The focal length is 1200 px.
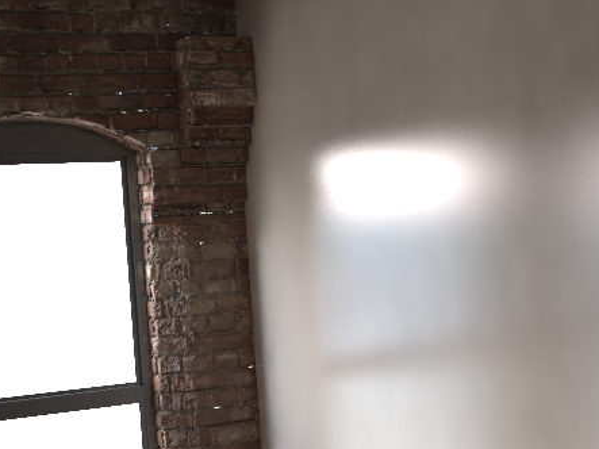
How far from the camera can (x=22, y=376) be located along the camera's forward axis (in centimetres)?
493

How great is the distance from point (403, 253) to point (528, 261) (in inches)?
28.0

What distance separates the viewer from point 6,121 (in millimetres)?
4888

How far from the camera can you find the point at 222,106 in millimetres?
4882

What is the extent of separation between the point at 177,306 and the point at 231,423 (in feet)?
1.80

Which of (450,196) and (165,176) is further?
(165,176)

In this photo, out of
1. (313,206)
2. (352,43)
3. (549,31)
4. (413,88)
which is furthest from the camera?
(313,206)

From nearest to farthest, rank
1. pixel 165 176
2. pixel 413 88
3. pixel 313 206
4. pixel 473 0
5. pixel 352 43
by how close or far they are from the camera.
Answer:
pixel 473 0 < pixel 413 88 < pixel 352 43 < pixel 313 206 < pixel 165 176

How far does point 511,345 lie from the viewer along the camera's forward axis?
3273 mm

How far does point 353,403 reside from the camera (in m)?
4.24

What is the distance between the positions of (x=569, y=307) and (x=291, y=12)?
6.45ft

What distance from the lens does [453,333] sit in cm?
356

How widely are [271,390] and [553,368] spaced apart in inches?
80.8

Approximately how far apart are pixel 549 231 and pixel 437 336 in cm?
70

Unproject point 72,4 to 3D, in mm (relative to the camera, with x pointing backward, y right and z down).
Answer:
(-4815, -869, -847)

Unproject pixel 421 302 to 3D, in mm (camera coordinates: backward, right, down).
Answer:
(-3741, 381, 244)

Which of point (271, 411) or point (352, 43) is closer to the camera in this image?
point (352, 43)

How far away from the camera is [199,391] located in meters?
5.01

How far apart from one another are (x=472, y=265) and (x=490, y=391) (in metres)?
0.37

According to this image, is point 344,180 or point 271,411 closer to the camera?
point 344,180

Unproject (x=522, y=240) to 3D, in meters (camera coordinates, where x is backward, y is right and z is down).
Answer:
(-3.20, 0.60, 0.04)

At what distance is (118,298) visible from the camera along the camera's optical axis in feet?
16.7

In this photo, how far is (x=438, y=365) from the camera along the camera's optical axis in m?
3.66
